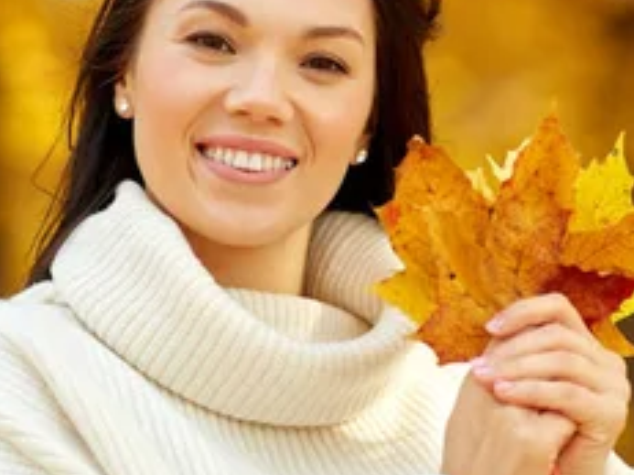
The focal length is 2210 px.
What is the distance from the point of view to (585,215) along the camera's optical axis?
2068mm

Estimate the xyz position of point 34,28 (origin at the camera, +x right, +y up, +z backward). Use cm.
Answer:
(-80, 59, -626)

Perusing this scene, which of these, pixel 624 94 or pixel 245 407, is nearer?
pixel 245 407

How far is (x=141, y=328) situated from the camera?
2161 millimetres

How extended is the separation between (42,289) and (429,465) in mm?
443

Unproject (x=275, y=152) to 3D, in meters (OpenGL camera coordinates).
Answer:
(-0.04, 0.08, -2.20)

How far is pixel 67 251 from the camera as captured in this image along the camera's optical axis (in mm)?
2253

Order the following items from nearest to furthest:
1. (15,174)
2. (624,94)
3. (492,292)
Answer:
1. (492,292)
2. (624,94)
3. (15,174)

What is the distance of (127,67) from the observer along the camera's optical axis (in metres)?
2.30

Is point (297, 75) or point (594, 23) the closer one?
point (297, 75)

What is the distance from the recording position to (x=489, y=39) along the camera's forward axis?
595 cm

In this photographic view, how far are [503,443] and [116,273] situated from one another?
17.0 inches

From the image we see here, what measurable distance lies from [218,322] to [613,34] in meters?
3.84

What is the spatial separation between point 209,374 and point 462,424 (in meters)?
0.26

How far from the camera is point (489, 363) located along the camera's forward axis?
2041mm

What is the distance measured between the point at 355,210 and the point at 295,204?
0.22m

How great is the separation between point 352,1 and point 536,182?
0.31 metres

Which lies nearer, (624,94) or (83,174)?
(83,174)

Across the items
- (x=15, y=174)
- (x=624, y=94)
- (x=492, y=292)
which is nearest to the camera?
(x=492, y=292)

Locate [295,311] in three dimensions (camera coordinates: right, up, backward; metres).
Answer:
(-0.02, -0.08, -2.28)

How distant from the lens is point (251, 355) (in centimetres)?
216

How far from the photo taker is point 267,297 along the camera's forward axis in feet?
7.46

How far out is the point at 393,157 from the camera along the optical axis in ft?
7.95
